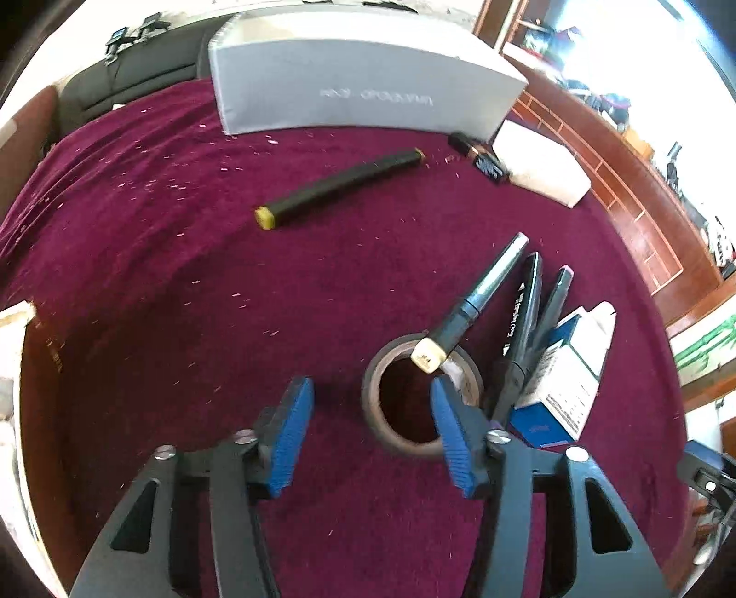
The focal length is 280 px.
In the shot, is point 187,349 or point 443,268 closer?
point 187,349

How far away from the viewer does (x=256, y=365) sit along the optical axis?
12.8 cm

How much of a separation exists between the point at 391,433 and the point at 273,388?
5.8 centimetres

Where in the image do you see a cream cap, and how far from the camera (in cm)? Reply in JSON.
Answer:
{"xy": [429, 356], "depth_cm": 11.7}

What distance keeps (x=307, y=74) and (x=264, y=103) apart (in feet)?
0.151

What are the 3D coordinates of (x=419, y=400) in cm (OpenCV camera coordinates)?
(2.4, 4.4, 13.3)

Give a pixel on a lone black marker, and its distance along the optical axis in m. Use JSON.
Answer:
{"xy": [341, 186], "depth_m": 0.178}

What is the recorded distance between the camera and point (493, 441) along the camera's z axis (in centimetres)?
7.1

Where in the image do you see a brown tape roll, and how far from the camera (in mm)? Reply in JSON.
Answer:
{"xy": [405, 442], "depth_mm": 110}

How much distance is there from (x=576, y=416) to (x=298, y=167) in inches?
9.59

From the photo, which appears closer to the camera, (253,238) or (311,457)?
(311,457)

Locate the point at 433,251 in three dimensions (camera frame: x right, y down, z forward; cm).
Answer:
(4.1, -3.9, 17.8)

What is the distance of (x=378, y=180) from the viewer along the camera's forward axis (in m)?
0.201

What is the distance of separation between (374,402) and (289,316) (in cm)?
6.2

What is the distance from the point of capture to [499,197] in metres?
0.223

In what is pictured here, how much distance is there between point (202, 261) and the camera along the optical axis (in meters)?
0.146

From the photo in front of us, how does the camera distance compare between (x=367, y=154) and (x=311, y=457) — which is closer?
(x=311, y=457)

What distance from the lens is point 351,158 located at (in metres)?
0.209

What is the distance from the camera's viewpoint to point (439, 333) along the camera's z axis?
0.121 metres

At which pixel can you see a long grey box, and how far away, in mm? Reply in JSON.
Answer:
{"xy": [359, 88], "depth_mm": 187}

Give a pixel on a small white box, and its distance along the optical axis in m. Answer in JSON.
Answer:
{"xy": [538, 161], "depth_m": 0.215}

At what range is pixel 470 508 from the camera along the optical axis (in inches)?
4.35
